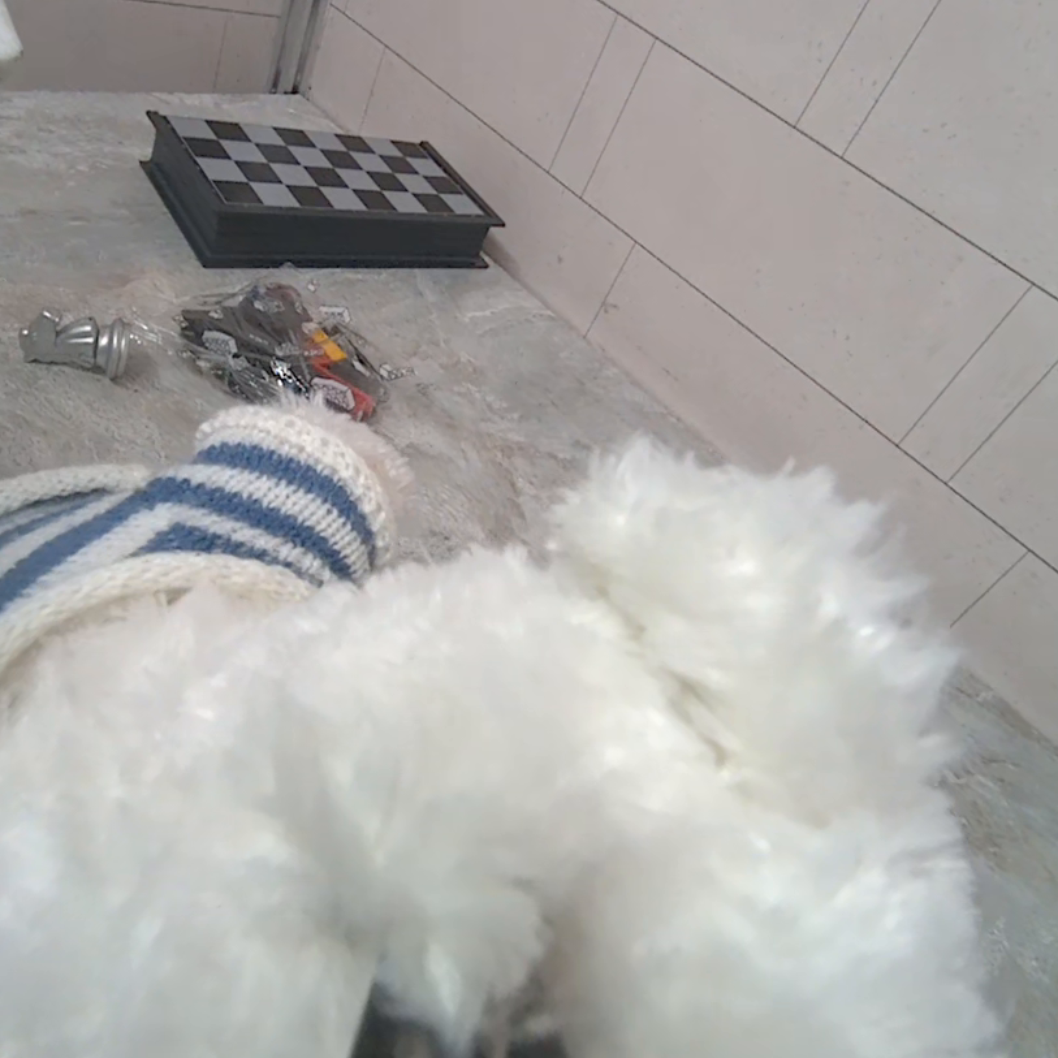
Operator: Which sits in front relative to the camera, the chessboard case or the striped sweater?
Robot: striped sweater
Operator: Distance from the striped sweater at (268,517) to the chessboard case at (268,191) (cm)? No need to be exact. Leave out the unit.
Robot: 49
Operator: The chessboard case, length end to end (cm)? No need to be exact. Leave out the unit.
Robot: 26
